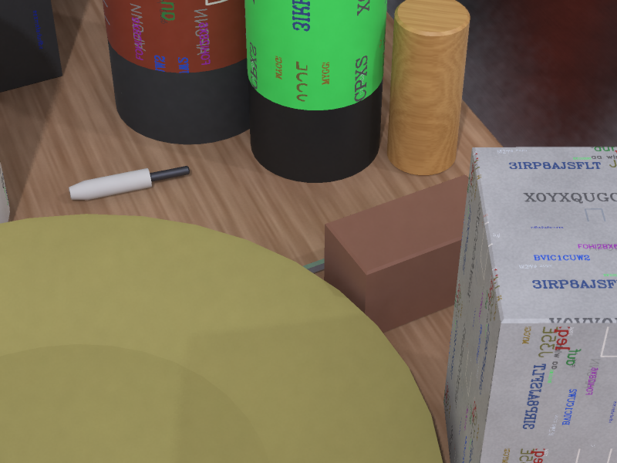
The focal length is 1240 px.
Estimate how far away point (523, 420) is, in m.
0.351
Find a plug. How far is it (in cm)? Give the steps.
Location: (122, 183)
Edges: (69, 193), (189, 169)
Size in the image = √((189 − 69)² + (193 − 169)²) = 122 px
True size ≈ 5.3 cm
Depth = focal length × true size / size in the image = 1240 × 5.3 / 122 = 53.9 cm
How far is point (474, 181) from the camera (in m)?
0.374
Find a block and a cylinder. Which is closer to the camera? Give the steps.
Block: at (399, 254), depth ≈ 46.6 cm
Cylinder: at (426, 85), depth ≈ 52.4 cm
Depths: 46.6 < 52.4
Answer: block
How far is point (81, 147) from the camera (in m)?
0.574
